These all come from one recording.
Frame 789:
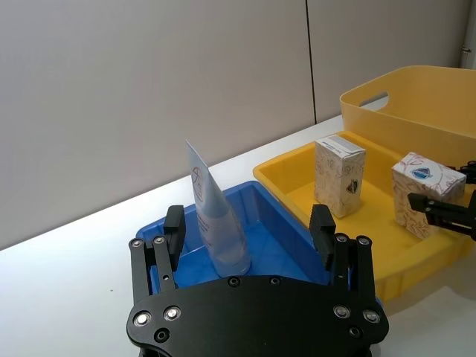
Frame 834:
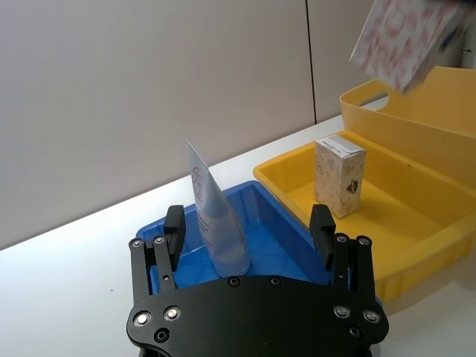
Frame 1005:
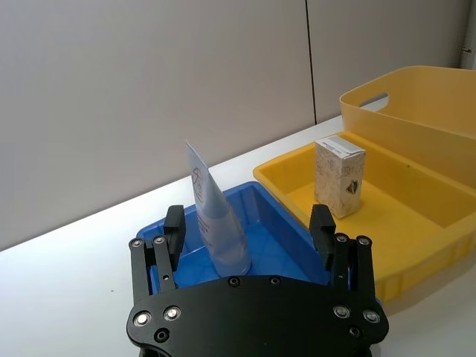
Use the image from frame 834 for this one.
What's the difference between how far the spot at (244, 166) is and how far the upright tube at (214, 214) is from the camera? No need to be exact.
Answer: 281 mm
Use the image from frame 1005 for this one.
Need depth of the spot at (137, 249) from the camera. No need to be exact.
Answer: 149 mm
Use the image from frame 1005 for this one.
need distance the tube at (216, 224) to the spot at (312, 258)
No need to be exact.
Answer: 98 mm
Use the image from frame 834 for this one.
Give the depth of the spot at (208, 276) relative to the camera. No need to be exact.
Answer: 355 mm
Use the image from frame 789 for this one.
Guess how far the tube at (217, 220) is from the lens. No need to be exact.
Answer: 271 mm
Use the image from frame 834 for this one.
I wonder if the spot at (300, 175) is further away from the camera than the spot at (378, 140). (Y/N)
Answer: Y
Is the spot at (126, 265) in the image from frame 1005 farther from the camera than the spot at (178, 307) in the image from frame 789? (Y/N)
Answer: Y
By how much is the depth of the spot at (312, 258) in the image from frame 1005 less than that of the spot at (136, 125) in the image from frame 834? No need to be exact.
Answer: 193 mm
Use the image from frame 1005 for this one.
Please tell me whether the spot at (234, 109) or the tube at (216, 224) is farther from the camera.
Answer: The spot at (234, 109)
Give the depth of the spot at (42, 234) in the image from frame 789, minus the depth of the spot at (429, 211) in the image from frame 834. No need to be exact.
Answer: 133 mm
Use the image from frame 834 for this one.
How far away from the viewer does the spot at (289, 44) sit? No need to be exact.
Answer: 521 mm
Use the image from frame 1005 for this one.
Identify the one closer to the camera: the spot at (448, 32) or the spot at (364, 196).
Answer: The spot at (364, 196)
